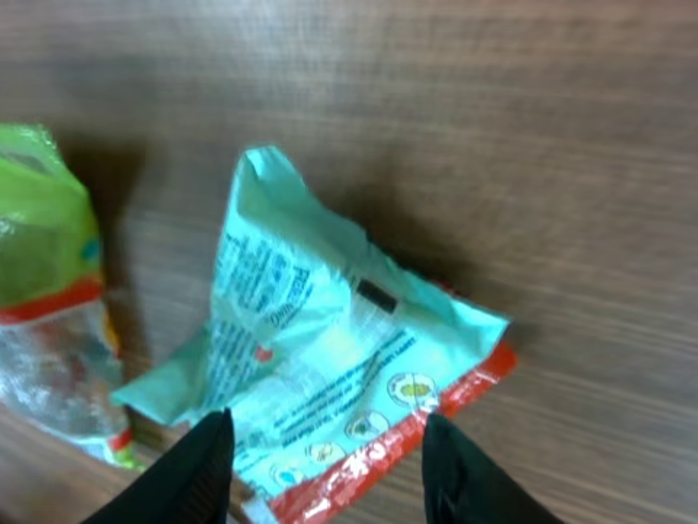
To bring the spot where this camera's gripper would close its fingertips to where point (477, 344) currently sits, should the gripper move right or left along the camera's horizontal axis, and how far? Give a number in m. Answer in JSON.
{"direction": "right", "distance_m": 0.037}

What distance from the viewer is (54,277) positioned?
0.592 feet

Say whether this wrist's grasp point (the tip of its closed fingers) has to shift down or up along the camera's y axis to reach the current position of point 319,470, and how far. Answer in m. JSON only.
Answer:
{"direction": "down", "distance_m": 0.032}

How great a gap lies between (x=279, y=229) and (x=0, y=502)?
39.9 cm

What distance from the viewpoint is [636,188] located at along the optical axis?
11.2 cm

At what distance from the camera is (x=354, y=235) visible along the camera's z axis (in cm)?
12.1

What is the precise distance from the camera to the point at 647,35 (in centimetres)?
10.1

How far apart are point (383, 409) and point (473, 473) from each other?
0.062 m

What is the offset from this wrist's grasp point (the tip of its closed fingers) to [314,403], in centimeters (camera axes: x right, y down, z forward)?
(-0.5, 0.5, 3.5)

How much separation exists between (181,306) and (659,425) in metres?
0.164

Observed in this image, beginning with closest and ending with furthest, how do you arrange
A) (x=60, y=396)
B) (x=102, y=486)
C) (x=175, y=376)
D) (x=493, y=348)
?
(x=493, y=348) → (x=175, y=376) → (x=60, y=396) → (x=102, y=486)

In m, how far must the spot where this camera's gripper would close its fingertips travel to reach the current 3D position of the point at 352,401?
0.032

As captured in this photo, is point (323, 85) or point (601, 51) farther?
point (323, 85)

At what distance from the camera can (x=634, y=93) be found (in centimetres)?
10.6

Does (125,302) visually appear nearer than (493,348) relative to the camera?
No

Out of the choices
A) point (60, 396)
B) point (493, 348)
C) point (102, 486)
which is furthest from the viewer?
point (102, 486)

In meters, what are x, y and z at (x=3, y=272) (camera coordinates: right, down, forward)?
(-0.129, 0.004, 0.169)

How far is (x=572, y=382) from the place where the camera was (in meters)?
0.136

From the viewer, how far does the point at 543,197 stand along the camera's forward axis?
12.1 centimetres

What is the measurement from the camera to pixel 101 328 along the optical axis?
0.200m

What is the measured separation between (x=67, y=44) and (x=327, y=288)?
137 millimetres

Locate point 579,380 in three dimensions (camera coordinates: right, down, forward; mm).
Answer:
(65, 33, 135)

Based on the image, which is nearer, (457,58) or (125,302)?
(457,58)

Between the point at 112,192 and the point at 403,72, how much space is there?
12.2 cm

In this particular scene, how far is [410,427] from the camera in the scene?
13.3cm

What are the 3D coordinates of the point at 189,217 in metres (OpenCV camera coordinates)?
(-0.058, -0.016, 0.168)

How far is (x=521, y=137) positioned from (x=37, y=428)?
0.314 metres
